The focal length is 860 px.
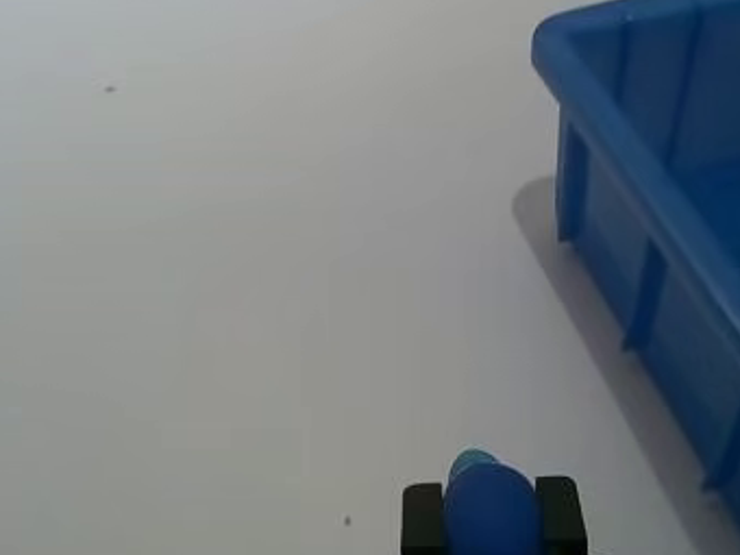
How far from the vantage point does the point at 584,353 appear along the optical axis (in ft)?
0.82

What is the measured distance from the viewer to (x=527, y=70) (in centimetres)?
33.1

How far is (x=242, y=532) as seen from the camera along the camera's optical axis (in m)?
0.22

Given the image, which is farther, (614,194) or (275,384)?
(275,384)

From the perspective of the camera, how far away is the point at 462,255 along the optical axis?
274mm

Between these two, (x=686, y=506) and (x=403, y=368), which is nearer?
(x=686, y=506)

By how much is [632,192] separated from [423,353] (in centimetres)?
8.7

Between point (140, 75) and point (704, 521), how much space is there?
258 mm

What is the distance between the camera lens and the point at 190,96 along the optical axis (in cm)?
33.1

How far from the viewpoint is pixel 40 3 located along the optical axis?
376 millimetres

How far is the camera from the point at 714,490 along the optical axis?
21.4cm

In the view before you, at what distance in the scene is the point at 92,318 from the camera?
0.27 m

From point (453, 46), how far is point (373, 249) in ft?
0.36

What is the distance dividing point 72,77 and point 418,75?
0.446ft

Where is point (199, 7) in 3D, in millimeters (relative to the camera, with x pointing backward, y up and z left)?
(-369, 116, 73)

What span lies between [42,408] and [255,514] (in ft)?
0.23

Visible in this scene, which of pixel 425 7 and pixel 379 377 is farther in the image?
pixel 425 7

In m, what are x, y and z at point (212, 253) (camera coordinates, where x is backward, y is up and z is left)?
(-0.280, 0.008, 0.050)

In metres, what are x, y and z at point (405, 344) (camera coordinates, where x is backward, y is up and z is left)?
(-0.255, -0.020, -0.011)

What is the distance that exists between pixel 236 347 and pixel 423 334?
5.5cm

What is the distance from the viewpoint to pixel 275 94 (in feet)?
1.08

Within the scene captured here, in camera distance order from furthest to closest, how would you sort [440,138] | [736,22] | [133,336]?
[440,138] > [133,336] > [736,22]

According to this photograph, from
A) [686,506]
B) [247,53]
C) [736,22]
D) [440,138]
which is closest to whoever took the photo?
[686,506]
